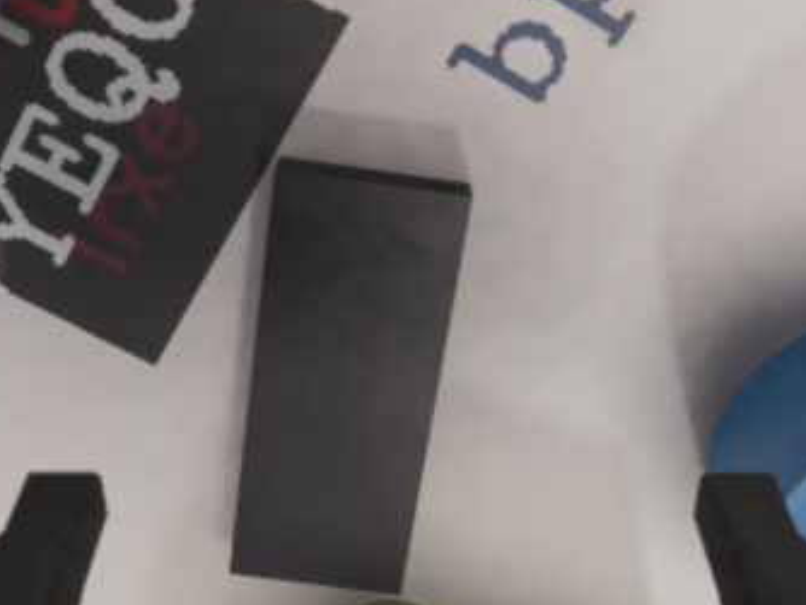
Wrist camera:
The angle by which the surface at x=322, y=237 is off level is 0 degrees.
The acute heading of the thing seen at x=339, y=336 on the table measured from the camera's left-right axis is 81 degrees.
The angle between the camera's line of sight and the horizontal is 67 degrees.
